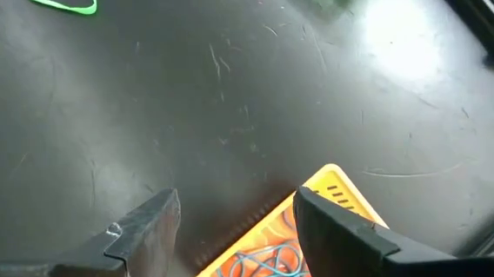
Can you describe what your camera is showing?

Two dark gripper fingers are over a scuffed dark surface, with an orange plastic basket holding light blue cord between them and a bright green strip at the top left.

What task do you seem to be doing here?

Reaching toward a basket of cords

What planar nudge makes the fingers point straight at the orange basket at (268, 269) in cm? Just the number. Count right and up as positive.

[3.7, -12.9]

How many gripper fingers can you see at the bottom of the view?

Two gripper fingers

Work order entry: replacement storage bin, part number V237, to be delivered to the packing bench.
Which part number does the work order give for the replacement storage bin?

The part number for the replacement storage bin is V237.

